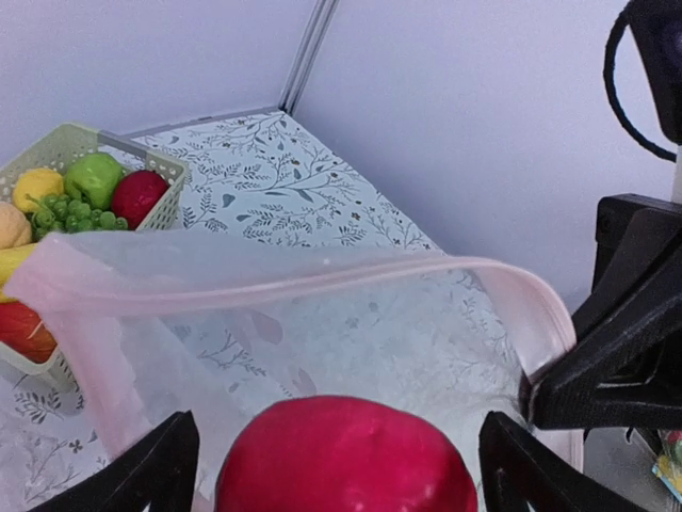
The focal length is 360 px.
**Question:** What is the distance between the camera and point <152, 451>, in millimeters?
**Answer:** 69 mm

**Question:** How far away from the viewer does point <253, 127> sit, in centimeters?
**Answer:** 66.1 cm

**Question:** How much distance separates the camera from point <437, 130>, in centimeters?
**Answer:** 61.4 cm

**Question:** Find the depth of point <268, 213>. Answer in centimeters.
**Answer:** 52.1 cm

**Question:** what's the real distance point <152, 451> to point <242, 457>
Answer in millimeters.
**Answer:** 22 mm

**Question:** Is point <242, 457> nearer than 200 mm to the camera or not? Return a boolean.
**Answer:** true

